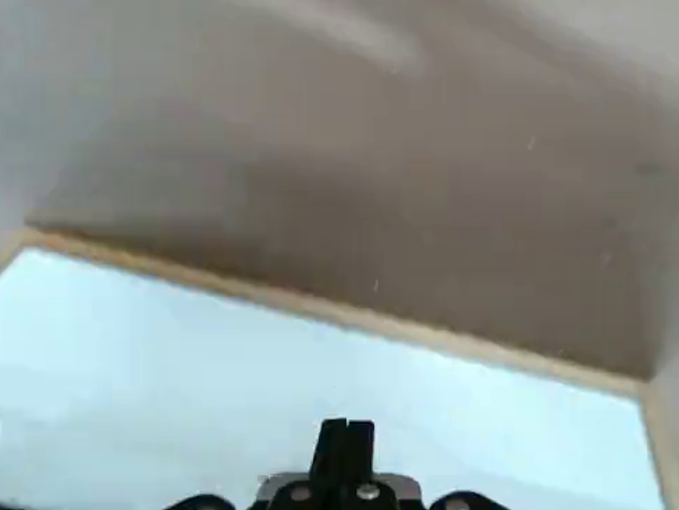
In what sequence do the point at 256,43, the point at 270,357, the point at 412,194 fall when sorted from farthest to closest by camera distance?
the point at 270,357
the point at 412,194
the point at 256,43

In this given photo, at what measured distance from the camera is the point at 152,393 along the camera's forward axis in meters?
0.23

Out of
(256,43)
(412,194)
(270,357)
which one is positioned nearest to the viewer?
(256,43)

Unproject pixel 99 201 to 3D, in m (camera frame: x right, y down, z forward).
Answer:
(-0.111, -0.025, 0.259)

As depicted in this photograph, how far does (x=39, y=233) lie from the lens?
27.9 centimetres

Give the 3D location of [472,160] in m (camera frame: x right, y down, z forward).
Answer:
(0.052, -0.037, 0.206)

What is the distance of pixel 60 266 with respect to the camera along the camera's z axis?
0.27m

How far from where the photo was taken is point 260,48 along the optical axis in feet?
0.64

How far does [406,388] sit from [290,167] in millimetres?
116

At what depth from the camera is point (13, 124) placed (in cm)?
24.0

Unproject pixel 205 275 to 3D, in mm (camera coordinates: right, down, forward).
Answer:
(-67, 10, 276)

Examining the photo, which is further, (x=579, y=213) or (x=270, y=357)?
(x=270, y=357)

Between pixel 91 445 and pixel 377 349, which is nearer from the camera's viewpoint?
pixel 91 445

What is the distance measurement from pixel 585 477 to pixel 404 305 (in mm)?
114

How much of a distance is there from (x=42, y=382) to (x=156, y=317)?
52 mm

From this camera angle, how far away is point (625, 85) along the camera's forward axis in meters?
0.18

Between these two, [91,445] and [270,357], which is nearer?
[91,445]

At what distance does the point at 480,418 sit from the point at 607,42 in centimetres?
16.9

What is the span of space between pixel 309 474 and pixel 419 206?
0.429ft

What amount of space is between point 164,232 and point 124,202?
0.86 inches

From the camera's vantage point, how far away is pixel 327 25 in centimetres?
18.5

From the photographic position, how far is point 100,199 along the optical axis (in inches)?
10.17

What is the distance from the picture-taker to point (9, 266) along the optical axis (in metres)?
0.26
